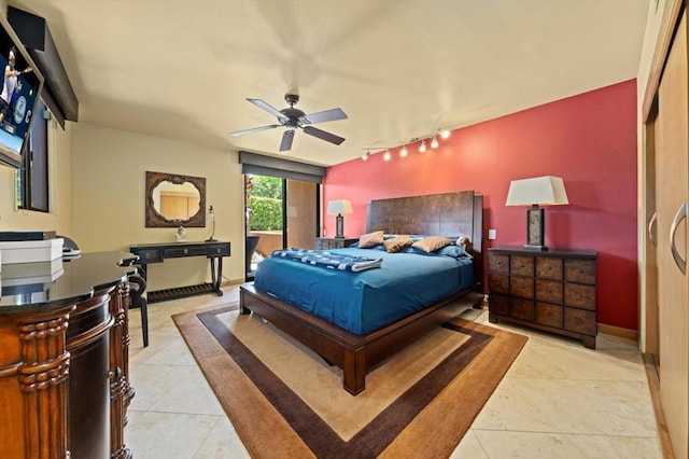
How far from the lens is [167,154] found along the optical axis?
4.38 m

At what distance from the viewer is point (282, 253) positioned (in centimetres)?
315

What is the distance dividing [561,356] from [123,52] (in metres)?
4.50

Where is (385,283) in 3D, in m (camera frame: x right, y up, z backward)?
(0.33, -0.44, -2.17)

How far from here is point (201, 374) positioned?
2.12m

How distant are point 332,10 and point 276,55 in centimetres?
67

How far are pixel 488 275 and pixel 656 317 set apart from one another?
1376mm

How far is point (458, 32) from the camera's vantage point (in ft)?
6.54

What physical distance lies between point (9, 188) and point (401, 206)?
14.1ft

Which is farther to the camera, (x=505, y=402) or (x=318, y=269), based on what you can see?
(x=318, y=269)

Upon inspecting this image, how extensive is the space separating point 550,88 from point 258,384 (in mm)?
3918

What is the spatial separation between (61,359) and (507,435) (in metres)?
2.04

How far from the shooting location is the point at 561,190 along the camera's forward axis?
2783 millimetres

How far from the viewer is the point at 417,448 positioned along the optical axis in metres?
1.43

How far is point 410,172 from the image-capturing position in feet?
15.2

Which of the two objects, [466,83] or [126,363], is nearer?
[126,363]

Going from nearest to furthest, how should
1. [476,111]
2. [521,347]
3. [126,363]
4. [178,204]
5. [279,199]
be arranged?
[126,363] < [521,347] < [476,111] < [178,204] < [279,199]

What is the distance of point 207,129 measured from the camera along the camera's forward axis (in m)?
3.96

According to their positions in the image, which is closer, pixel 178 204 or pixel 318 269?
pixel 318 269

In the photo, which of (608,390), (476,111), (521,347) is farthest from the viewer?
(476,111)

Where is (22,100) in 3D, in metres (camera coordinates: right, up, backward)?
(-1.94, 0.77, -1.62)

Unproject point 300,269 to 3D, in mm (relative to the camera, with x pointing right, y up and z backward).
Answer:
(-424, -393, -2621)

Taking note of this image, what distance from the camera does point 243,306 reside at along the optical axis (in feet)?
11.1
